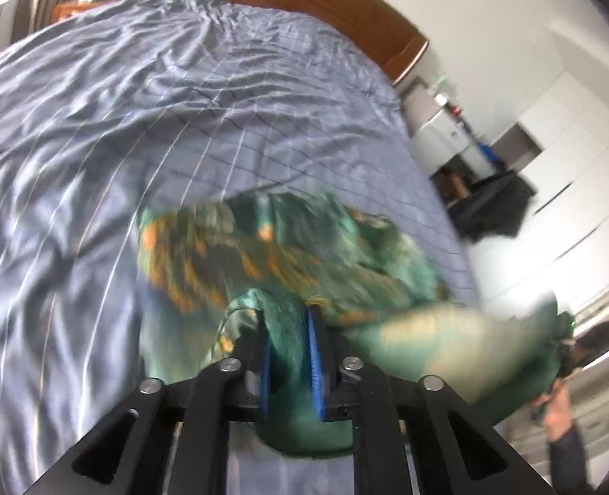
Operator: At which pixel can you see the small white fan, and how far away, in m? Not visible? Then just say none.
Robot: none
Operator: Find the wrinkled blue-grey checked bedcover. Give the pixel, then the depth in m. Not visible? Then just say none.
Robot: column 99, row 135, 0.234 meters
